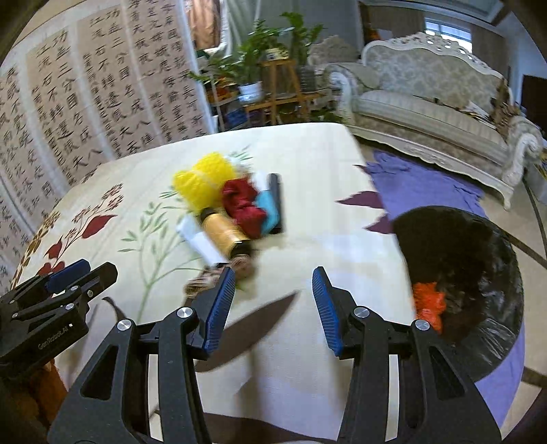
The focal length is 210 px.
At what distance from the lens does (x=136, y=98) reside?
76.9 centimetres

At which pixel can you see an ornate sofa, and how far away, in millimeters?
(434,102), 1048 millimeters

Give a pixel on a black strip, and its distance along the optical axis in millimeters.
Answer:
[277, 202], 209 millimeters

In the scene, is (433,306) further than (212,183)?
Yes

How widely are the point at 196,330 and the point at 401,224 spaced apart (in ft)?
0.971

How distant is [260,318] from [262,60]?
1.498m

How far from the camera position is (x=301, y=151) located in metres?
0.301

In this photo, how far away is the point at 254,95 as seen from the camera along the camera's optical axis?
1.188m

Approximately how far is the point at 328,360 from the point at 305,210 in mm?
137

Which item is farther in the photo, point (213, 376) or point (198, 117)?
point (198, 117)

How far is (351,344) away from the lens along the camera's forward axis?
6.3cm

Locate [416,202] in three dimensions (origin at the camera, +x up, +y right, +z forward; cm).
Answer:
(10.4, 82.6, 102.5)

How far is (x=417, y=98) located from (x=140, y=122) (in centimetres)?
185.8

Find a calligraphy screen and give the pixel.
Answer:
(85, 102)

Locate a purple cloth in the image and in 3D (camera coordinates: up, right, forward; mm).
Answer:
[421,181], at (262, 983, 1148)

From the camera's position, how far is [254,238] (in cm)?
18.7

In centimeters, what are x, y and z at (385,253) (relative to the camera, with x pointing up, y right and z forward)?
(-2.7, 8.9, 15.2)

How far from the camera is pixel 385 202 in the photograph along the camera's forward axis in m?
1.075

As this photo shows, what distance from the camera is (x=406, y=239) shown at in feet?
0.908

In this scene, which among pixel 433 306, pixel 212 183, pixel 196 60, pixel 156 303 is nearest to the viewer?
pixel 156 303

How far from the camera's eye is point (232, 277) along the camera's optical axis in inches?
4.45
